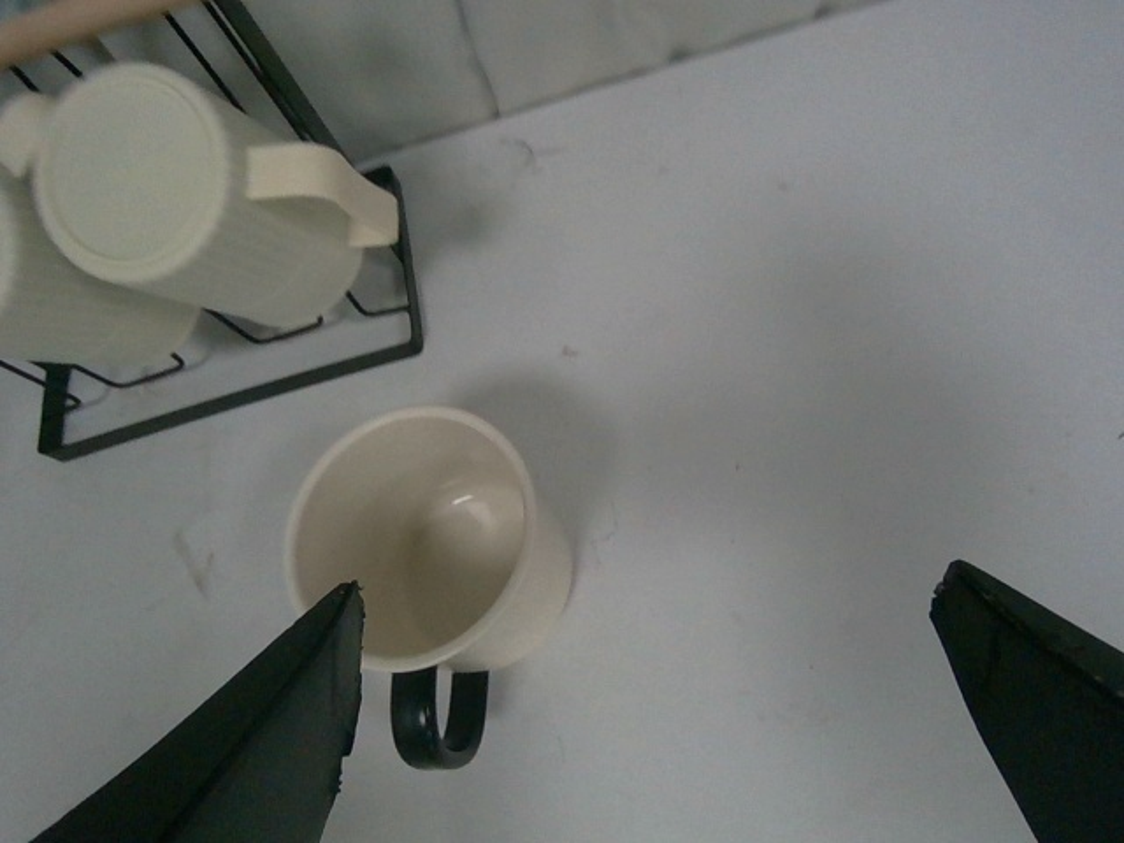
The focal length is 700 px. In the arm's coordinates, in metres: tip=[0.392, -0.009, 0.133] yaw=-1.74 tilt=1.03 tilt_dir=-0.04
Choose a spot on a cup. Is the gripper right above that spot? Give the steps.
Cup: pixel (418, 508)
Where the gripper would land: (687, 725)
Error right in the image ≈ -0.119 m
Error up in the image ≈ 0.095 m
Image right, in the arm's axes = (cos(yaw), sin(yaw)) = (cos(-1.74), sin(-1.74)) = (-0.168, -0.986)
Image up, in the arm's axes = (-sin(yaw), cos(yaw)) = (0.986, -0.168)
Move = error right × image right + error up × image up = -0.119 × (-0.168, -0.986) + 0.095 × (0.986, -0.168) = (0.114, 0.101) m
Target = tip + move = (0.392, -0.009) + (0.114, 0.101) = (0.506, 0.092) m
Length of the move = √(0.114² + 0.101²) = 0.152 m
Lined up (within 0.02 m)? 0.152 ≥ 0.02, so no
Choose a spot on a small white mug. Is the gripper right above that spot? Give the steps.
Small white mug: pixel (60, 315)
Where the gripper would land: (687, 725)
Error right in the image ≈ -0.216 m
Error up in the image ≈ 0.131 m
Image right, in the arm's axes = (cos(yaw), sin(yaw)) = (cos(-1.74), sin(-1.74)) = (-0.168, -0.986)
Image up, in the arm's axes = (-sin(yaw), cos(yaw)) = (0.986, -0.168)
Move = error right × image right + error up × image up = -0.216 × (-0.168, -0.986) + 0.131 × (0.986, -0.168) = (0.165, 0.191) m
Target = tip + move = (0.392, -0.009) + (0.165, 0.191) = (0.557, 0.182) m
Length of the move = √(0.165² + 0.191²) = 0.252 m
Lined up (within 0.02 m)? 0.252 ≥ 0.02, so no
